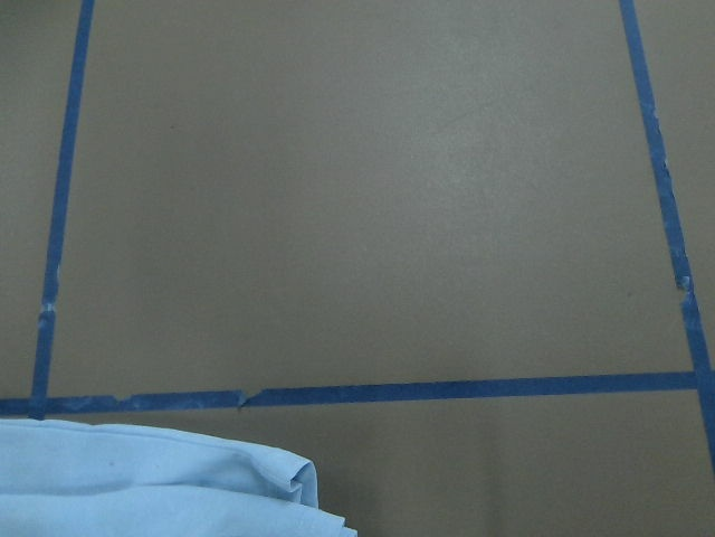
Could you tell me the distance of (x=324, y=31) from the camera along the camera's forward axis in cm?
37.8

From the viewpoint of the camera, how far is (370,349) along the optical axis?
1.026 feet

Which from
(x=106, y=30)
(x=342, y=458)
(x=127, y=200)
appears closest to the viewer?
(x=342, y=458)

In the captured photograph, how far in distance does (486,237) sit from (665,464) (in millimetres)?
162

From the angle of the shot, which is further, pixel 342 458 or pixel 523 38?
pixel 523 38

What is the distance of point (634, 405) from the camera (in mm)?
296

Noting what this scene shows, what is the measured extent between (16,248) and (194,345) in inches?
5.60

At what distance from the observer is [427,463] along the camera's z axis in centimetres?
29.3

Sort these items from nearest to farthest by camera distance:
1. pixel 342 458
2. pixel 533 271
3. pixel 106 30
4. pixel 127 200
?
pixel 342 458
pixel 533 271
pixel 127 200
pixel 106 30

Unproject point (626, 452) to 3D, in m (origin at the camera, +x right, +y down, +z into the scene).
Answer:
(0.150, 0.104, 0.290)

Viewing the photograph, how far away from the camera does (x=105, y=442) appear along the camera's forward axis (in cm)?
30.2

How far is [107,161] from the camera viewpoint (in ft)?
1.173

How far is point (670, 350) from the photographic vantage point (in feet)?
0.995

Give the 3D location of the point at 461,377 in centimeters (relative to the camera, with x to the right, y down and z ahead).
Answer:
(6.1, 6.5, 30.5)

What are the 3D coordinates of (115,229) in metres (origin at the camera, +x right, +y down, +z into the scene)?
(-0.162, -0.024, 0.343)

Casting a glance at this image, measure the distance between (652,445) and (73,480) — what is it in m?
0.332

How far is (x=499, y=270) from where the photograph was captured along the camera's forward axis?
322mm

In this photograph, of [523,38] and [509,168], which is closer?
[509,168]

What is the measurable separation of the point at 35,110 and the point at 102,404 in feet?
0.722

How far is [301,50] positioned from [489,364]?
25.5cm

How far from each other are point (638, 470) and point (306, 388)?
0.192 m

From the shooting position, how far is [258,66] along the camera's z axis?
0.373m

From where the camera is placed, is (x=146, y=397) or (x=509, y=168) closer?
(x=146, y=397)
